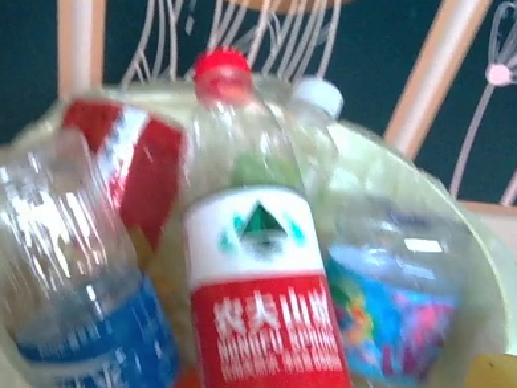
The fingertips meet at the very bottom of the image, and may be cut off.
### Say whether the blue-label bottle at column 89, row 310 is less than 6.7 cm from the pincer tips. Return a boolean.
false

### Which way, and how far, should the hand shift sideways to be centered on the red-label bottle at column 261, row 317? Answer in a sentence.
The off-center distance of the red-label bottle at column 261, row 317 from the gripper centerline is 2.3 cm right.

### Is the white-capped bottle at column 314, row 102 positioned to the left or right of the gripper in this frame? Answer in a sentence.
To line up with the white-capped bottle at column 314, row 102, the gripper must shift right.

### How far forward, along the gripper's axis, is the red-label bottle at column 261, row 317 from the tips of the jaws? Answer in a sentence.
To be level with the red-label bottle at column 261, row 317, the gripper must still advance 9.2 cm.

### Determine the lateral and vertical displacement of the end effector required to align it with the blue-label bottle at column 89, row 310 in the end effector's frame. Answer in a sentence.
The alignment correction needed for the blue-label bottle at column 89, row 310 in the gripper's own frame is 4.5 cm left and 6.3 cm down.

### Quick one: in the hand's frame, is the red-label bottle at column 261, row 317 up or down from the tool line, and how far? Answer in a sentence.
The up/down move of the end effector in its own frame that lines it up with the red-label bottle at column 261, row 317 is 6.4 cm down.

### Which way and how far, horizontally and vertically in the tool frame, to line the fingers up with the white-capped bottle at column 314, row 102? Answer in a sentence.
Aligning the claw with the white-capped bottle at column 314, row 102 in the tool frame takes 7.1 cm right and 2.8 cm down.

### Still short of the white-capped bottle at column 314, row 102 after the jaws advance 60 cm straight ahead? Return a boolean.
false

